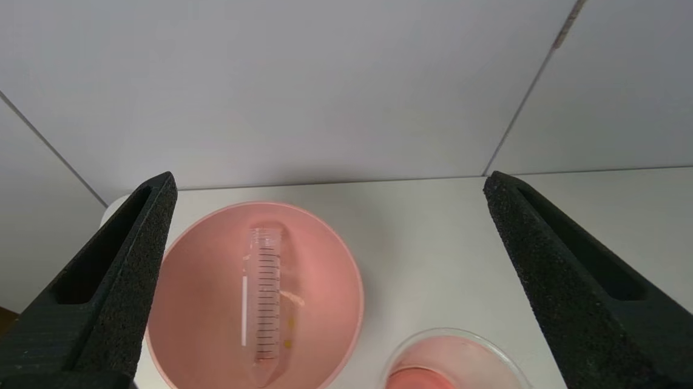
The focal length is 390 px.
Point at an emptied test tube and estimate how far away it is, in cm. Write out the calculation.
Position in the image: (260, 327)
Opposite edges: (260, 386), (261, 227)
Size in the image = sqrt((261 - 260)^2 + (386 - 227)^2) = 159 px
Real size: about 12.1 cm
Depth = focal length * real size / size in the image = 390 * 12.1 / 159 = 29.7 cm
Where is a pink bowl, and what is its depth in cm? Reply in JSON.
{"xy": [192, 336], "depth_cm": 30.0}
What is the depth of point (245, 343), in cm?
29.1
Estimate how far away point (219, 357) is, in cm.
30.4
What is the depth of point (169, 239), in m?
0.382
